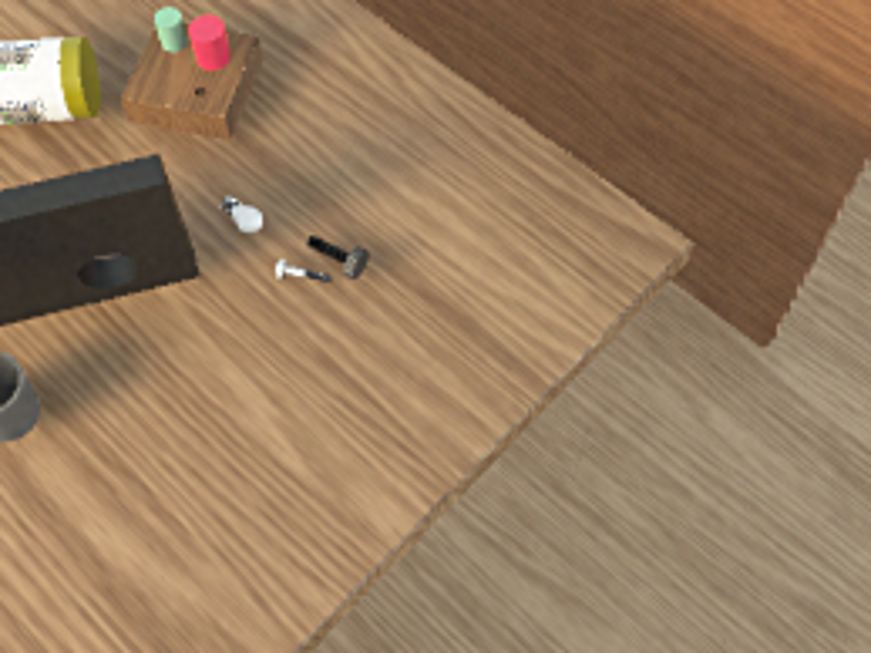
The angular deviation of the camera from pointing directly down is 28 deg.
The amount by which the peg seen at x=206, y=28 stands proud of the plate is 33 millimeters.
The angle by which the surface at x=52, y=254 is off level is 90 deg.
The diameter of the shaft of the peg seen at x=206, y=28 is 27 millimeters.
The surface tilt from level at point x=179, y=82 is 1 deg.
